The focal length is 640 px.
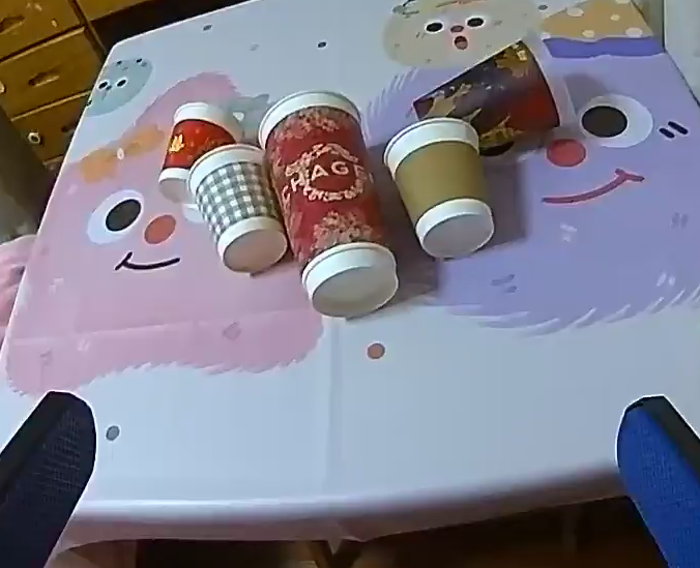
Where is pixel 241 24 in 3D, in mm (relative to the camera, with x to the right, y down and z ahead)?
(-148, -351, 805)

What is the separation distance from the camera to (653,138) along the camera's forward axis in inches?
20.03

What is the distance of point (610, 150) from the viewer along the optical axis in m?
0.516

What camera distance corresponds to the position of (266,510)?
429mm

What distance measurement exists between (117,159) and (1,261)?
31.7 cm

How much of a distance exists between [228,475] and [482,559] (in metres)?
0.704

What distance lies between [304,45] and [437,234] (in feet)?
1.256

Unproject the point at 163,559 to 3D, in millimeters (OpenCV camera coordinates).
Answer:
(-355, 534, 1105)

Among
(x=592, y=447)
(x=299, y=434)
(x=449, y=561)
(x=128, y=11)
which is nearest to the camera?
(x=592, y=447)

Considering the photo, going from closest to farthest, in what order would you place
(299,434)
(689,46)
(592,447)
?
1. (592,447)
2. (299,434)
3. (689,46)

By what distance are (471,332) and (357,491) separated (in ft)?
0.463

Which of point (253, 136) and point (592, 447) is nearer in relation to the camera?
point (592, 447)

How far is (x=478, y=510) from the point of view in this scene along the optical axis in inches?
16.21

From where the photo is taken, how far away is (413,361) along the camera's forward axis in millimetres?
459

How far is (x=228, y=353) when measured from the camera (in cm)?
50.6

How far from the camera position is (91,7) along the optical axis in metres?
1.221

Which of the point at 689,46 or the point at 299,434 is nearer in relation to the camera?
the point at 299,434

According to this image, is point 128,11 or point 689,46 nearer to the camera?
point 689,46

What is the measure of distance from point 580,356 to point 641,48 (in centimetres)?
36.1

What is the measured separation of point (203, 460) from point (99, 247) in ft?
0.908

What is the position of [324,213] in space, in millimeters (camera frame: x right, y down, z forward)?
(-18, -51, 463)

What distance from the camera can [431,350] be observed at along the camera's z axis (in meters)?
0.460

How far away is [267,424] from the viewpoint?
1.515 feet
